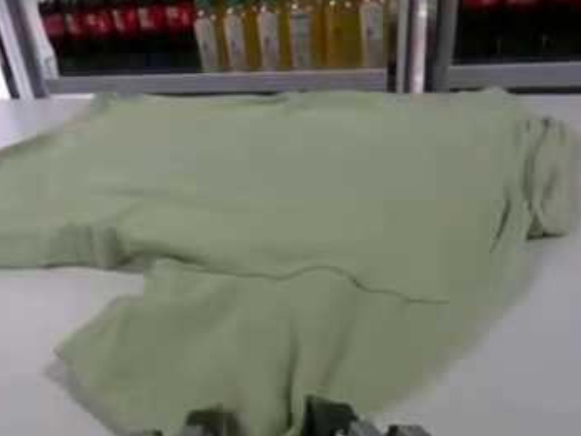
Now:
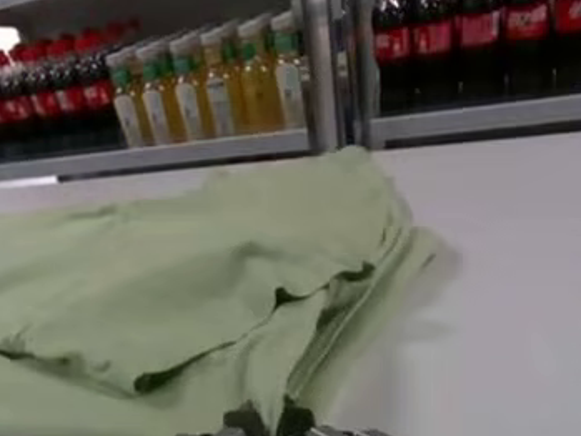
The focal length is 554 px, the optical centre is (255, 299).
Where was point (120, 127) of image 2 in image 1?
[198, 50]
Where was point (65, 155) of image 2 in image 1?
[140, 74]
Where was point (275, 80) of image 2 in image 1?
[358, 17]
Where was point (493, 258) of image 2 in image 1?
out of view
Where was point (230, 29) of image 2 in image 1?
out of view
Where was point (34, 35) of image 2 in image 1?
out of view
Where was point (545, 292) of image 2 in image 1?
out of view
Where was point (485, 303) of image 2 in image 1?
out of view
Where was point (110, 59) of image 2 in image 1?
out of view
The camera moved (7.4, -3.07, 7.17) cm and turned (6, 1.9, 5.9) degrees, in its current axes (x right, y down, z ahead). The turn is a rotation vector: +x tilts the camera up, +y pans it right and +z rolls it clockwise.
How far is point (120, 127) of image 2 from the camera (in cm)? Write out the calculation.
In image 1: (198, 50)
Lens distortion: small
Corrected for the turn = (198, 50) rotated by (-6, -1.9, -5.9) degrees = (160, 124)
Parallax in x = 160 - 120 = 40 px
Pixels from centre = 160 - 255 = -95 px
Depth = (focal length × move right - pixels from centre × move ahead) / parallax = (554 × 7.4 - (-95) × 7.17) / 40 = (4099.6 - (-681.15)) / 40 = 4780.75 / 40 = 119.5 cm
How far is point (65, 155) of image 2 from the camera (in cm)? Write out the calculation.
In image 1: (140, 74)
Lens distortion: small
Corrected for the turn = (140, 74) rotated by (-6, -1.9, -5.9) degrees = (106, 151)
Parallax in x = 106 - 65 = 41 px
Pixels from centre = 106 - 255 = -149 px
Depth = (focal length × move right - pixels from centre × move ahead) / parallax = (554 × 7.4 - (-149) × 7.17) / 41 = (4099.6 - (-1068.33)) / 41 = 5167.93 / 41 = 126.0 cm
